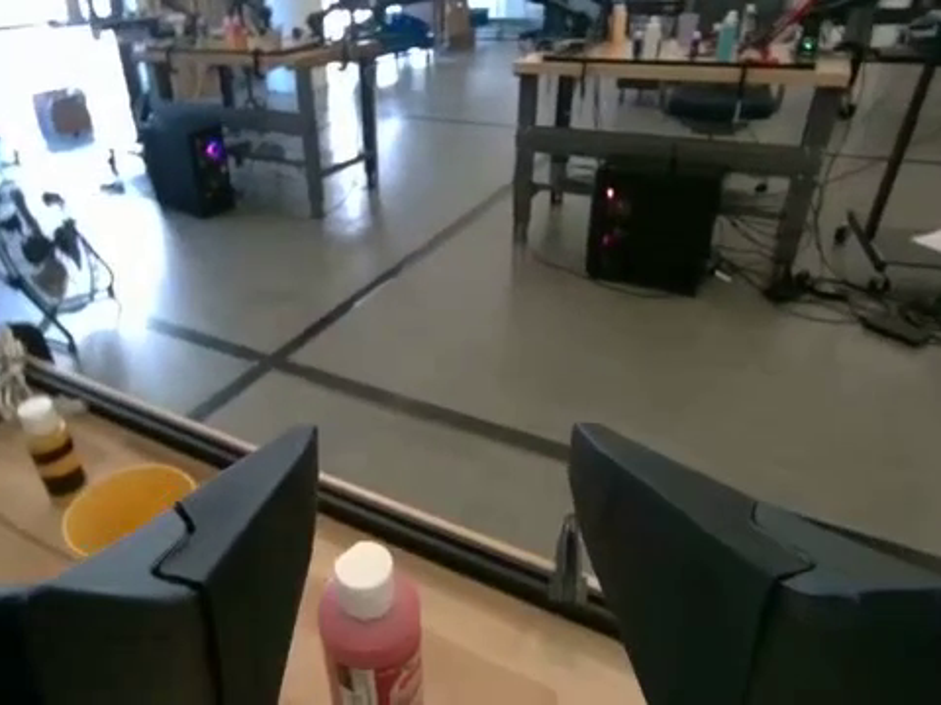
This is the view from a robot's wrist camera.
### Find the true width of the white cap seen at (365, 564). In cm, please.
Close to 2.6cm.

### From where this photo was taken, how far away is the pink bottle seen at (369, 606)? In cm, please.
Estimated at 28.3cm.

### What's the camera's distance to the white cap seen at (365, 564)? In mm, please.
288mm.

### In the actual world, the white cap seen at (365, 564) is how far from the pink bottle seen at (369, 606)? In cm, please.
Somewhere around 1.8cm.

